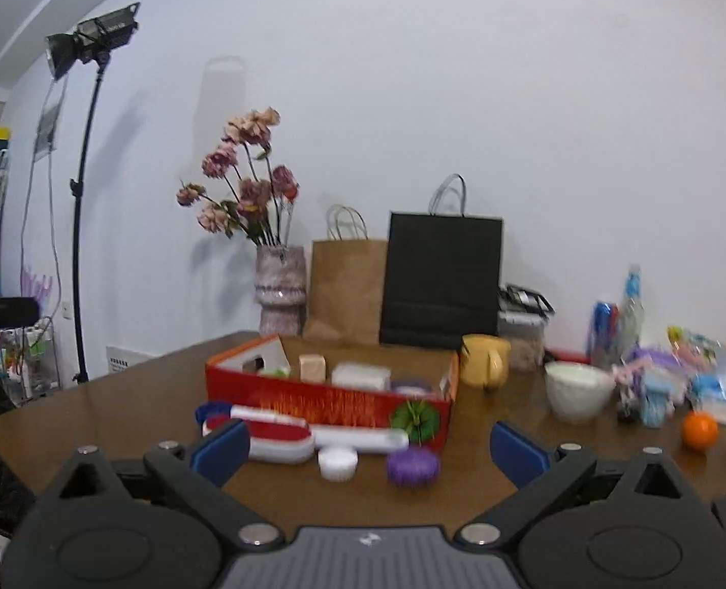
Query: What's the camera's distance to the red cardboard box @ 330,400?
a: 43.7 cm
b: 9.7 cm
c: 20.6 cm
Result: a
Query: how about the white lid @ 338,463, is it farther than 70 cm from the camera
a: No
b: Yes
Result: a
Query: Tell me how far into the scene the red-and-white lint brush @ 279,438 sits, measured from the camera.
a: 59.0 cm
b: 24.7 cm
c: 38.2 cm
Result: c
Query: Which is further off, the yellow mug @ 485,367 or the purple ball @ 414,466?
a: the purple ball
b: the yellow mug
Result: b
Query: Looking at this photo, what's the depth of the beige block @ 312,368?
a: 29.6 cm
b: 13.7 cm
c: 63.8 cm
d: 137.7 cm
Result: c
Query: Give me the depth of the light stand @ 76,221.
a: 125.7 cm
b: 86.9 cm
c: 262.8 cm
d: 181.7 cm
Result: b
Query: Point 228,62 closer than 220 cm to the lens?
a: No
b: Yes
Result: b
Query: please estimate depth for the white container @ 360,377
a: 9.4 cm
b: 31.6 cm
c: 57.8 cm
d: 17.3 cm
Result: c
